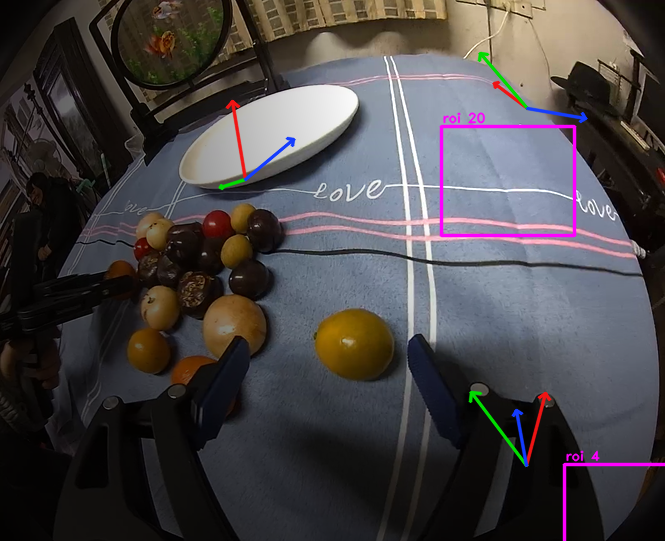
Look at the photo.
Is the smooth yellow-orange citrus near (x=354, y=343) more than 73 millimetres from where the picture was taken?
yes
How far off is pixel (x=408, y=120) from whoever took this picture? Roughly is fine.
248 millimetres
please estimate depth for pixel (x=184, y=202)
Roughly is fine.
291 millimetres
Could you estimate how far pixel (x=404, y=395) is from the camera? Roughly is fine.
123 millimetres
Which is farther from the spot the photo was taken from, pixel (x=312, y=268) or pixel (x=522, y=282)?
pixel (x=312, y=268)
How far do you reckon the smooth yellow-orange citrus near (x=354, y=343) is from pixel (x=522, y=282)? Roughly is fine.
115 millimetres
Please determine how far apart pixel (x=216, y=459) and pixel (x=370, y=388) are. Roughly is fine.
113 millimetres
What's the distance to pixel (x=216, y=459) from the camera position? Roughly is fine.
121 millimetres
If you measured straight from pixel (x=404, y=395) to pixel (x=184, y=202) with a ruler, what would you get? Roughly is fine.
328 millimetres
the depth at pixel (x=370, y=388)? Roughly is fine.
131 millimetres
